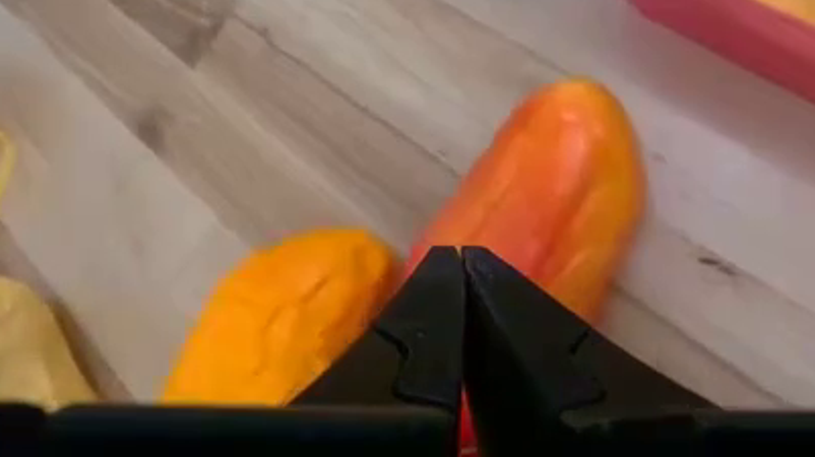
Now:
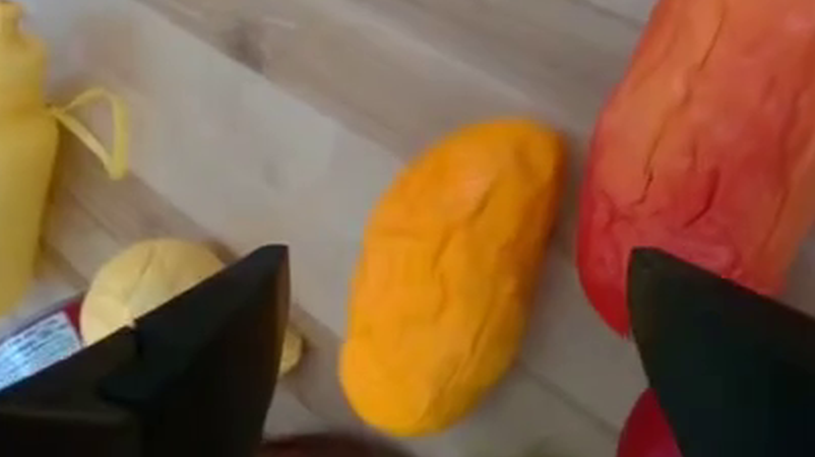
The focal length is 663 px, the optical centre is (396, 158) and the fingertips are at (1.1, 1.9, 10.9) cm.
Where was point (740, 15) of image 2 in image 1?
[525, 175]
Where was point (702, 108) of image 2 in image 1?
[491, 234]
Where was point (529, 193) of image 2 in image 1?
[356, 290]
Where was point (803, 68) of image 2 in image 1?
[560, 218]
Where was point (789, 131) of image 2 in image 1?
[546, 259]
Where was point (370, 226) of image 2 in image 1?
[215, 294]
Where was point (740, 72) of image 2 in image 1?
[520, 213]
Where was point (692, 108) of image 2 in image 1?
[484, 232]
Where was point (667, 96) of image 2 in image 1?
[470, 223]
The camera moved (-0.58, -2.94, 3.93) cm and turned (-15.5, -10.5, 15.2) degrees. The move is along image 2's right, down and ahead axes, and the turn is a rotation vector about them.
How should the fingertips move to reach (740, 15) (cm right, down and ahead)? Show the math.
In image 1: (525, 175)
Lens distortion: small
With the camera's turn undone = (525, 175) rotated by (15.5, 10.5, -15.2) degrees = (639, -66)
Parallax in x = 639 - 740 = -101 px
Pixels from centre = 639 - 396 = 243 px
Depth = (focal length · move right - pixels from centre · move ahead) / parallax = (663 · (-0.58) - 243 · 3.93) / (-101) = (-384.54 - 954.99) / (-101) = -1339.53 / (-101) = 13.3 cm
Right of the camera = (x - centre x) · depth / focal length = (740 - 396) · 13.3 / 663 = 6.9 cm
Down from the camera = (y - centre y) · depth / focal length = (15 - 158) · 13.3 / 663 = -2.9 cm
From the fingertips = (right, down, depth) - fingertips = (6.9, -2.9, 13.3) - (1.1, 1.9, 10.9) = (5.8, -4.8, 2.4) cm
Would the fingertips close on that exact spot? no
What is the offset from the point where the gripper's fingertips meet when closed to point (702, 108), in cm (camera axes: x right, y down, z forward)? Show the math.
In image 1: (491, 234)
Lens distortion: small
With the camera's turn undone = (491, 234) rotated by (15.5, 10.5, -15.2) degrees = (614, 8)
Parallax in y = 8 - 108 = -100 px
Pixels from centre = 8 - 158 = -150 px
Depth = (focal length · move down - pixels from centre · move ahead) / parallax = (663 · (-2.94) - (-150) · 3.93) / (-100) = (-1949.22 - (-589.5)) / (-100) = -1359.72 / (-100) = 13.6 cm
Right of the camera = (x - centre x) · depth / focal length = (702 - 396) · 13.6 / 663 = 6.3 cm
Down from the camera = (y - centre y) · depth / focal length = (108 - 158) · 13.6 / 663 = -1.0 cm
From the fingertips = (right, down, depth) - fingertips = (6.3, -1.0, 13.6) - (1.1, 1.9, 10.9) = (5.2, -2.9, 2.7) cm
Would the fingertips close on that exact spot? no
